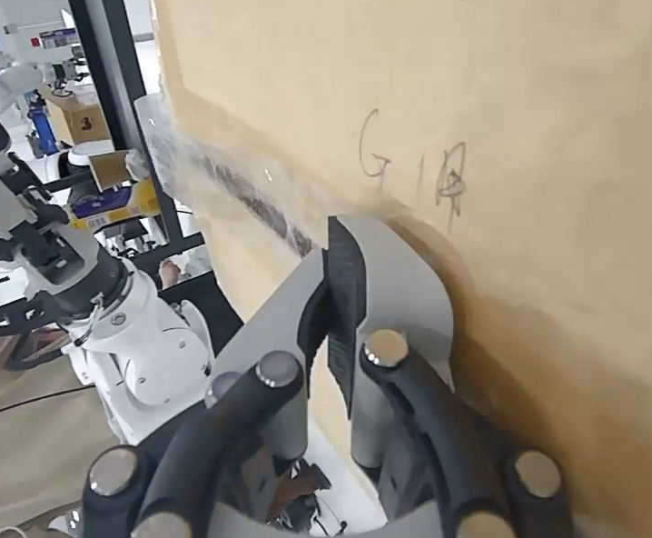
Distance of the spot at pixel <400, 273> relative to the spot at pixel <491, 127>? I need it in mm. Approximately 36 millimetres
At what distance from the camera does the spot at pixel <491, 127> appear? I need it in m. Approximately 0.077 metres
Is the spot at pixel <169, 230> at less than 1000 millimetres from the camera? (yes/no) Yes
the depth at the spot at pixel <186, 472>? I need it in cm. Approximately 7.0 centimetres
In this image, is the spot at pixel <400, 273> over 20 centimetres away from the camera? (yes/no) No
